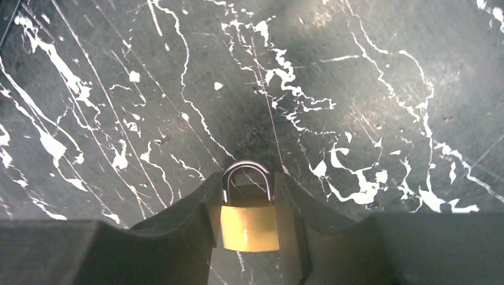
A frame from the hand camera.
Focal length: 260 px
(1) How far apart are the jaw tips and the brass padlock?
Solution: 24 millimetres
